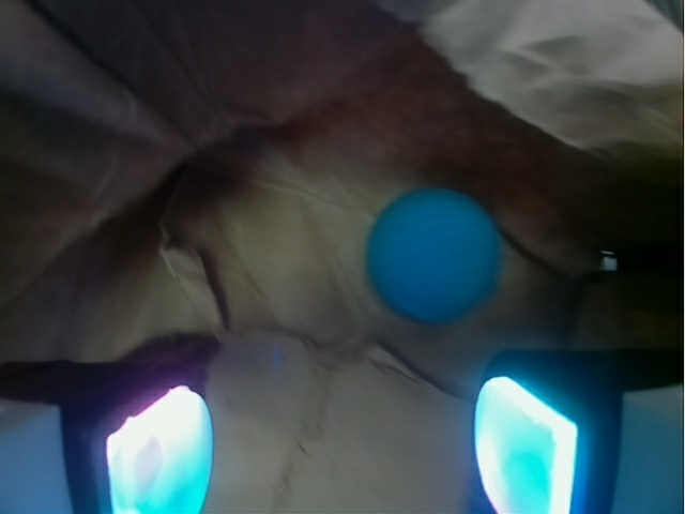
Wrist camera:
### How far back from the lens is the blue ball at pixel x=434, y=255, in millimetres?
Approx. 104 millimetres

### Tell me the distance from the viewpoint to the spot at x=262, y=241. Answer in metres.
Approx. 0.122 metres

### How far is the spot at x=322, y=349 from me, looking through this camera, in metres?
Approx. 0.120 metres

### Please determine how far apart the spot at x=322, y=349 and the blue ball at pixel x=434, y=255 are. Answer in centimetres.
Approx. 4.8 centimetres

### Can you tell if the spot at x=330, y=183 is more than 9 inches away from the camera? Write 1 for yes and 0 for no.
0

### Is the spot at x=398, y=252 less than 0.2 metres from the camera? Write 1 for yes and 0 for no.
1

